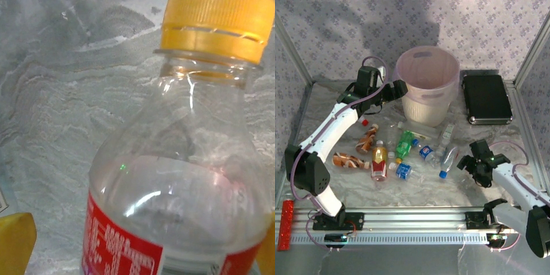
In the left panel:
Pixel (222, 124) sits 10 centimetres from the camera.
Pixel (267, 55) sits 9 centimetres from the camera.
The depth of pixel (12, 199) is 14 centimetres.
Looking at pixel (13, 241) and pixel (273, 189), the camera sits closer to pixel (13, 241).
